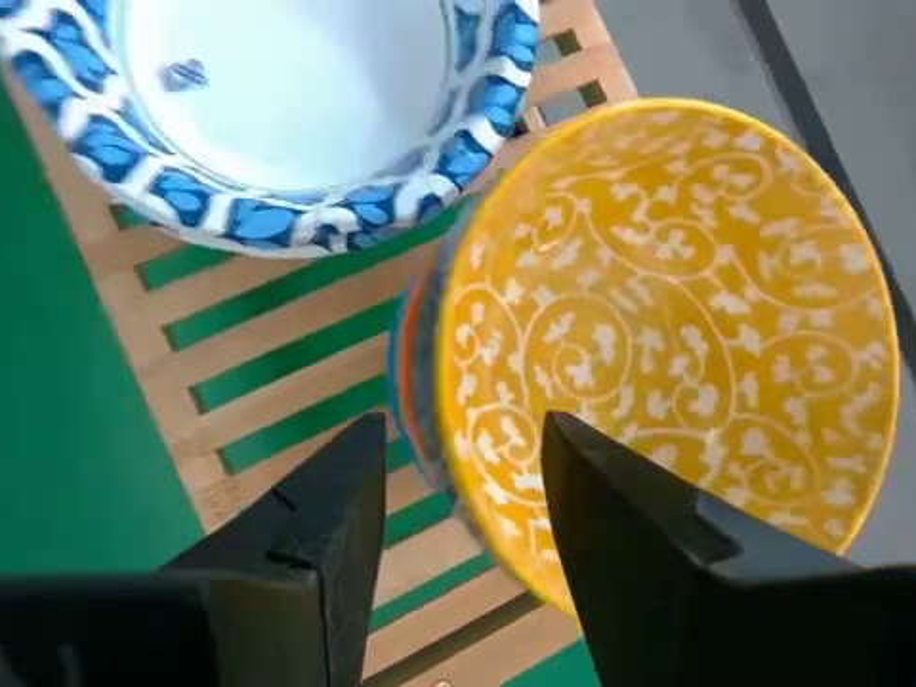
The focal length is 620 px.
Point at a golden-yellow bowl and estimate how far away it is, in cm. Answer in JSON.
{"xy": [666, 304], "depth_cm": 18.2}
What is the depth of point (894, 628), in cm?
3.7
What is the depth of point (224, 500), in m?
0.240
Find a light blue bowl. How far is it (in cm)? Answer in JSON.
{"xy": [132, 75], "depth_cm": 23.3}
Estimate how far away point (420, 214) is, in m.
0.210
